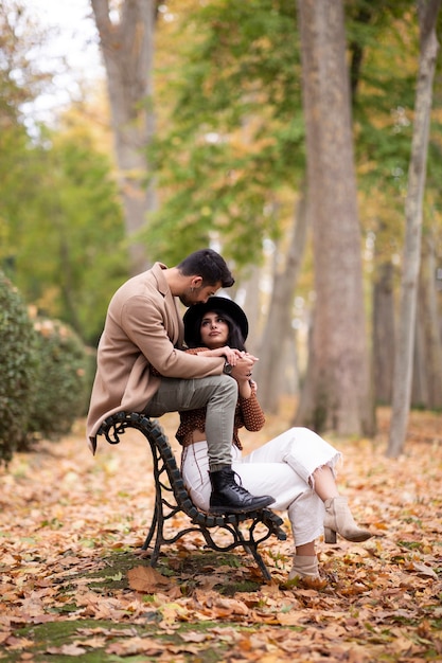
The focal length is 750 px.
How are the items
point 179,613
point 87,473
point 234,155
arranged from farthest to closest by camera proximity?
1. point 234,155
2. point 87,473
3. point 179,613

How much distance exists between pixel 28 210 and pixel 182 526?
17.6 metres

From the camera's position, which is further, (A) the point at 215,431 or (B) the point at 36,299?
(B) the point at 36,299

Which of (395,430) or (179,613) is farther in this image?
(395,430)

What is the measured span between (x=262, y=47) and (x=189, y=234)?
397 cm

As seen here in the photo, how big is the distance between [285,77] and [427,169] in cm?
320

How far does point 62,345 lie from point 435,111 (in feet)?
32.9

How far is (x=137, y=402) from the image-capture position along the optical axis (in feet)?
14.2

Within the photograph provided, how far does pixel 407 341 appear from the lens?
9594 mm

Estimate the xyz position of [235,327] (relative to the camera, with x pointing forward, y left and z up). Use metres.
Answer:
(4.77, -0.09, 0.02)

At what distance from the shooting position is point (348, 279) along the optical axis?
1152 cm

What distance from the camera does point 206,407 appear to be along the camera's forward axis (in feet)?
14.9

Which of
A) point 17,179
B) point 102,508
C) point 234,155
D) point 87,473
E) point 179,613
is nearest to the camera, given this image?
point 179,613

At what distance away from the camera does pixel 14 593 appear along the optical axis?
167 inches

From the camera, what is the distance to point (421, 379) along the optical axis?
77.9ft

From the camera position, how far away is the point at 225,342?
4.78 m

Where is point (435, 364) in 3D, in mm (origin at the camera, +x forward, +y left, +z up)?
(19406, -5526, -862)

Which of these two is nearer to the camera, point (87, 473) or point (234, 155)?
point (87, 473)

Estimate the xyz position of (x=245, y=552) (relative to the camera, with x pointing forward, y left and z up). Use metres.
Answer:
(5.12, -0.17, -1.50)

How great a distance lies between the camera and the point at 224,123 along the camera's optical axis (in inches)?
605

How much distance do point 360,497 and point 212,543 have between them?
9.97ft

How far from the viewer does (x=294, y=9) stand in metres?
14.0

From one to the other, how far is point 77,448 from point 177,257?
571 cm
